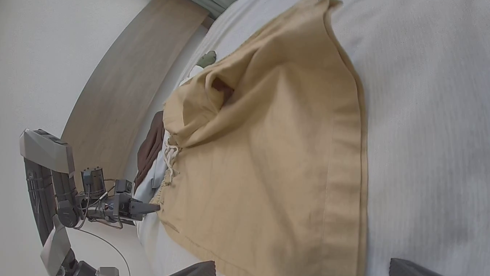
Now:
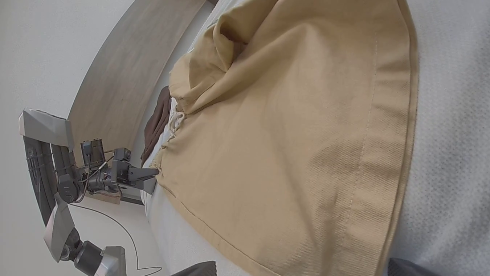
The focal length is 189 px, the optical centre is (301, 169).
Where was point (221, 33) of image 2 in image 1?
[213, 86]
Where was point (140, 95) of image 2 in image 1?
[133, 116]
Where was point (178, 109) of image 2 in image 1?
[172, 142]
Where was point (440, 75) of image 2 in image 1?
[379, 146]
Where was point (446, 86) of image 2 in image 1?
[382, 156]
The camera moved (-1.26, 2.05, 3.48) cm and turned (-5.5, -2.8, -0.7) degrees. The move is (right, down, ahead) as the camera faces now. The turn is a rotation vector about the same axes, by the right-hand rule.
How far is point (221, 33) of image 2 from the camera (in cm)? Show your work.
In image 1: (213, 86)
Lens distortion: too large to triangulate
Estimated depth: about 16.5 cm
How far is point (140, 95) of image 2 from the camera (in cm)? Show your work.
In image 1: (133, 116)
Lens distortion: too large to triangulate
Estimated depth: about 76.0 cm
